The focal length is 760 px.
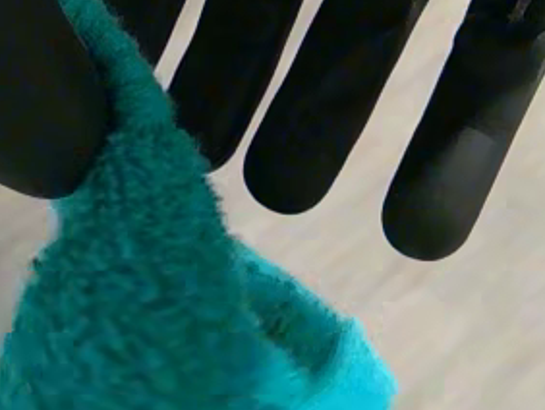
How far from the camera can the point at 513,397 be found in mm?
462

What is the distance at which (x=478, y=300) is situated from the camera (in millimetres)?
465

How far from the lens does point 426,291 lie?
1.529 ft

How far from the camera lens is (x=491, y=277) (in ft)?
1.527

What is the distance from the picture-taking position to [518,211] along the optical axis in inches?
18.41

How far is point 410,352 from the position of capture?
0.464 m
